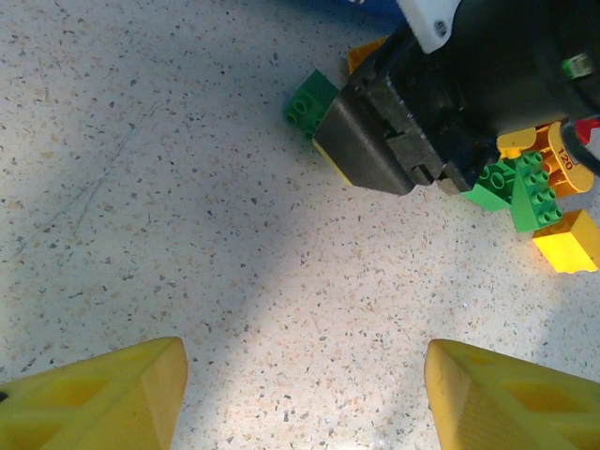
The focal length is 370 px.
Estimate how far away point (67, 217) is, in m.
0.182
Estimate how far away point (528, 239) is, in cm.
30.6
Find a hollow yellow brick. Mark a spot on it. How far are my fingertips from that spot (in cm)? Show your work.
Where the fingertips would meet: at (304, 358), depth ~ 9.3 cm
Hollow yellow brick: at (569, 244), depth ~ 28.6 cm
Forward = object depth - fingertip depth = 28.6 - 9.3 = 19.3 cm
Right of the fingertips ~ 21.3 cm
Down from the fingertips ~ -1.9 cm
Distance = sqrt(forward**2 + right**2 + down**2) = sqrt(19.3**2 + 21.3**2 + (-1.9)**2) = 28.8 cm
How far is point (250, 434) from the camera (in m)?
0.193
